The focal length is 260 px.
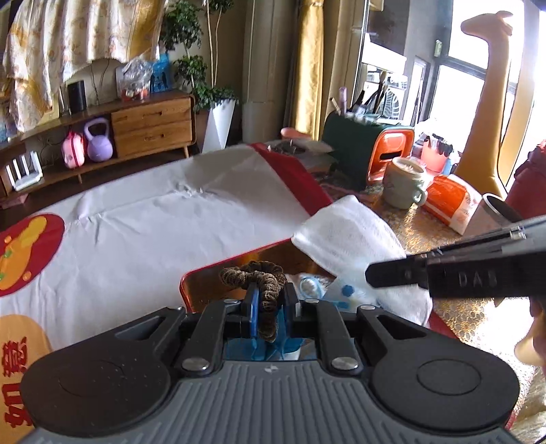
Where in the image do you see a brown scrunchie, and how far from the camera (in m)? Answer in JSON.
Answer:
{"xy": [262, 273], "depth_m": 0.150}

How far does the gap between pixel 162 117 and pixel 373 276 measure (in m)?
1.57

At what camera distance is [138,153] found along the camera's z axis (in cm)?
139.7

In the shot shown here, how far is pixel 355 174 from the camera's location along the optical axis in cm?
49.9

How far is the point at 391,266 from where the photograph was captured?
12.6cm

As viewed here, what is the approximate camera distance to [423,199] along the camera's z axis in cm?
42.0

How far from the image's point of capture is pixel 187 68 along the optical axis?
53.74 inches

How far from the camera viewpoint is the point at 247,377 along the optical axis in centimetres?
5.5

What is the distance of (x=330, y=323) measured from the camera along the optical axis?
8.2cm

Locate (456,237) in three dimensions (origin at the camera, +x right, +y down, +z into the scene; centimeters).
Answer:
(37.7, 2.1, 42.0)

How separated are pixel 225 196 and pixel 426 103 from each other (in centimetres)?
286.5

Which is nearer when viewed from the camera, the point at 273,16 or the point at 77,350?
the point at 77,350

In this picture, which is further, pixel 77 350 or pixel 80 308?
pixel 80 308

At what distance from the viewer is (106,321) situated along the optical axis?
0.24 m

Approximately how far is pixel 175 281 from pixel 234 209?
171 millimetres

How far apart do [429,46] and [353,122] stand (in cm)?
254.6

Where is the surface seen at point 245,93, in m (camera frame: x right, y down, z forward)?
(-0.179, -0.938, 1.610)
